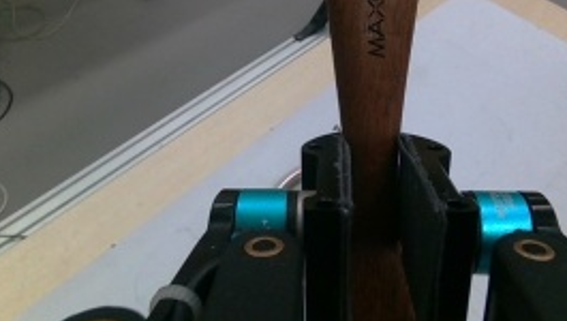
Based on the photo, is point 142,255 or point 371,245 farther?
point 142,255

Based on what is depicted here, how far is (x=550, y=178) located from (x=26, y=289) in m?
0.526

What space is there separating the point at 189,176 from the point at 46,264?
151 mm

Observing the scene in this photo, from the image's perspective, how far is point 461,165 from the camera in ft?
1.610

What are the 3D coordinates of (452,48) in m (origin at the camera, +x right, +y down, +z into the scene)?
(0.226, -0.150, 0.598)

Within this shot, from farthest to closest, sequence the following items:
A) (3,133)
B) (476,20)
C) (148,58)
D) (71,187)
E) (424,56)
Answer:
(148,58)
(3,133)
(71,187)
(476,20)
(424,56)

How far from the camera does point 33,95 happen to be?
4.658ft

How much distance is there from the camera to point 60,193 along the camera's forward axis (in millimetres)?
1210

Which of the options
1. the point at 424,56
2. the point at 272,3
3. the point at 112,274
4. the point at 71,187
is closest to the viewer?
the point at 112,274

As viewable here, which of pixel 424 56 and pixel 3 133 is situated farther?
pixel 3 133

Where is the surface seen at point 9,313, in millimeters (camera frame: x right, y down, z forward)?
(-231, 130, 418)

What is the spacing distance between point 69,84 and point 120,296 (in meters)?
1.185

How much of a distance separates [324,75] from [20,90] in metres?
1.186

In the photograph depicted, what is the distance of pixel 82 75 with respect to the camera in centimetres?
145.8

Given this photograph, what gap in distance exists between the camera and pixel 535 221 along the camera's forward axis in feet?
0.242

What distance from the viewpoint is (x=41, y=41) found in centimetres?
155.3

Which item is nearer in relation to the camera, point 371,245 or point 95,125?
point 371,245

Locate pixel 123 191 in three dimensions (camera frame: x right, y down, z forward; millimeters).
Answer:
(-162, 31, 493)

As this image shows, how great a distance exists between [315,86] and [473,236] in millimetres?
499

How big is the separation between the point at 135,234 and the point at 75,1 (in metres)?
1.485

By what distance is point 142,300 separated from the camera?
16.36 inches

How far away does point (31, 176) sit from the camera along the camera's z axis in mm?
1254

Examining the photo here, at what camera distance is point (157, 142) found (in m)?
1.289
